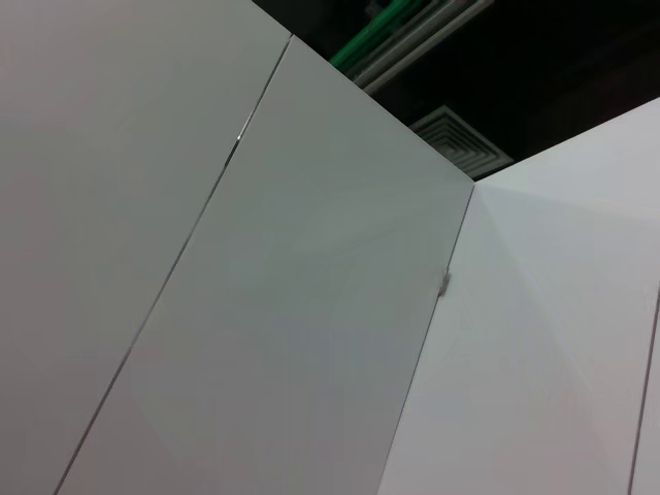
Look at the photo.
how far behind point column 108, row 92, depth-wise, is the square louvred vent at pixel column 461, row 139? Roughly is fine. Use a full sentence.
The offset in depth of the square louvred vent at pixel column 461, row 139 relative to point column 108, row 92 is 2.80 meters.
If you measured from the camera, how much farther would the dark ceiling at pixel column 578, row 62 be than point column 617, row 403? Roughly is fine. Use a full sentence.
Seen from the camera, the dark ceiling at pixel column 578, row 62 lies further off than point column 617, row 403 by about 2.37 meters.
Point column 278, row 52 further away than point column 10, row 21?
Yes.
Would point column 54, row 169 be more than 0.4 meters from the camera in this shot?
Yes.
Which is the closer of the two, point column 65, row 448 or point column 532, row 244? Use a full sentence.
Weighing point column 65, row 448 against point column 532, row 244 for camera distance, the nearer is point column 65, row 448.
